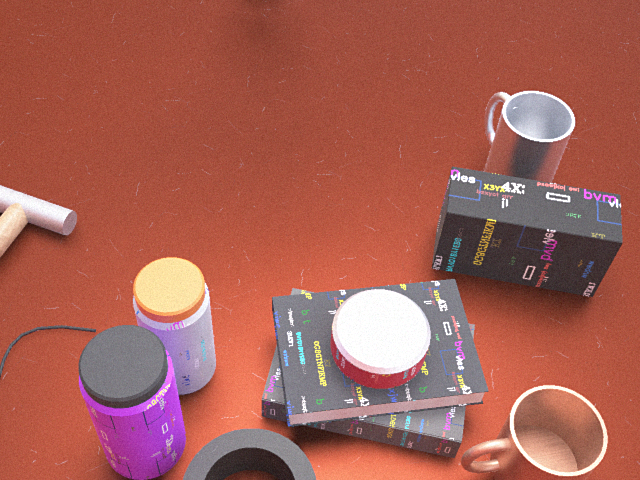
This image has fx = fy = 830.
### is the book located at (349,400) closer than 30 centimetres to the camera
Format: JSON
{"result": false}

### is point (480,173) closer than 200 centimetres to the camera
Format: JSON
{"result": true}

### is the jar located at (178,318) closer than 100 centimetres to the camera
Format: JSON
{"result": true}

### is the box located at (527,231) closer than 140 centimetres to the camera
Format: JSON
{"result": true}

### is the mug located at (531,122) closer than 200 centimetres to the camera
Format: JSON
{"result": true}

